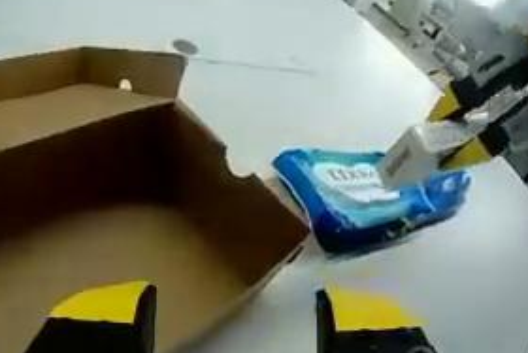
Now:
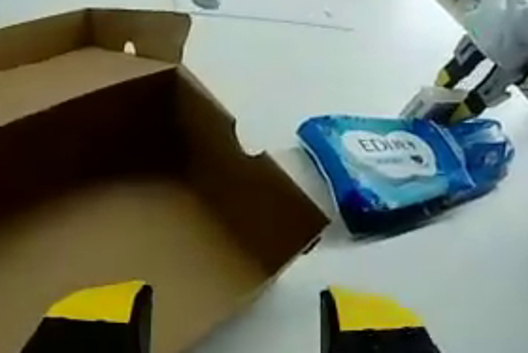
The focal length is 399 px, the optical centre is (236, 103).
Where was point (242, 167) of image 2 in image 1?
[231, 188]
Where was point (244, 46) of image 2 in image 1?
[220, 88]
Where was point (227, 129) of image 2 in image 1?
[218, 155]
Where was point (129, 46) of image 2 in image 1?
[125, 82]
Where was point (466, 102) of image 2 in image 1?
hidden
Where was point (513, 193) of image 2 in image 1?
[472, 219]
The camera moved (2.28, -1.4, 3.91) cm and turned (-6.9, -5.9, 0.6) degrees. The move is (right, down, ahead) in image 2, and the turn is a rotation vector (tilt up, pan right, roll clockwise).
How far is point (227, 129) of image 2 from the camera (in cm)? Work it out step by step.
Same point in image 1: (218, 155)
Lens distortion: small
With the camera's turn undone = (218, 155) rotated by (6.9, 5.9, -0.6) degrees = (259, 107)
Shift in x = 259 - 227 = 32 px
Pixels from centre = 259 - 236 = 23 px
Depth = (focal length * move right - pixels from centre * move ahead) / shift = (399 * 2.28 - 23 * 3.91) / 32 = (909.72 - 89.93) / 32 = 819.79 / 32 = 25.6 cm
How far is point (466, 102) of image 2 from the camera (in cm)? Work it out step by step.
Same point in image 1: hidden, so can't triangulate
Depth ~ 42.5 cm
